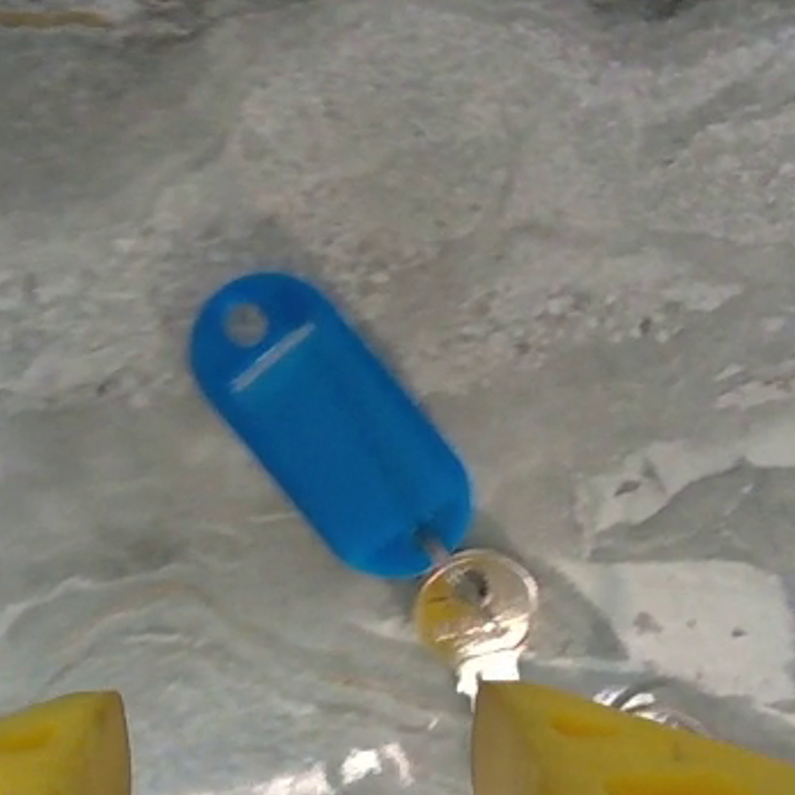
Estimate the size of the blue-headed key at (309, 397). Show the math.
Real span ~ 4.8 cm
Opposite edges: (220, 289), (437, 554)
Apparent span = sqrt((437 - 220)**2 + (554 - 289)**2) = 343 px
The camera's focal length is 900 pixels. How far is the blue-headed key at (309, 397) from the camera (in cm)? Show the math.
Distance = focal length * real span / apparent span = 900 * 4.8 / 343 = 12.6 cm
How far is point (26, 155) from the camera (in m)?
0.126
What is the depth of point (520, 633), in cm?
12.9
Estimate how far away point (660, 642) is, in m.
0.128
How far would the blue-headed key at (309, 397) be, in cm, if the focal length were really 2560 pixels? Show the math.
Distance = focal length * real span / apparent span = 2560 * 4.8 / 343 = 35.8 cm
